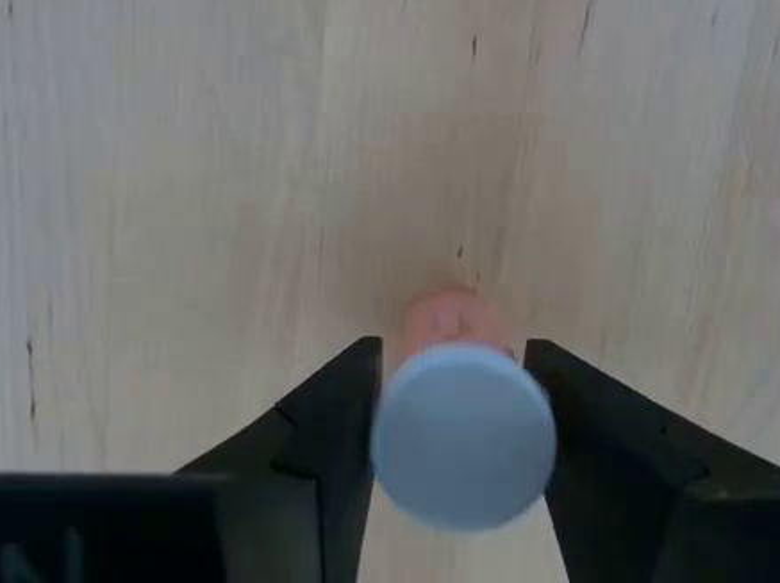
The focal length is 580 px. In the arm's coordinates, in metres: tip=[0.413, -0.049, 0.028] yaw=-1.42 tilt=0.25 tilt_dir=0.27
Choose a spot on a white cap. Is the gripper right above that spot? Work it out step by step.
White cap: at (463, 434)
Where the gripper would land: (456, 368)
Gap right in the picture ≈ 0.000 m
Gap up in the picture ≈ -0.001 m
Picture right, in the arm's axes = (cos(yaw), sin(yaw)) = (cos(-1.42), sin(-1.42)) = (0.150, -0.989)
Picture up, in the arm's axes = (-sin(yaw), cos(yaw)) = (0.989, 0.150)
Move = gap right × picture right + gap up × picture up = 0.000 × (0.150, -0.989) + (-0.001) × (0.989, 0.150) = (-0.001, 0.000) m
Target = tip + move = (0.413, -0.049) + (-0.001, 0.000) = (0.412, -0.049) m
Distance to move = √((-0.001)² + 0.000²) = 0.001 m
Lined up (within 0.02 m)? 0.001 < 0.02, so yes
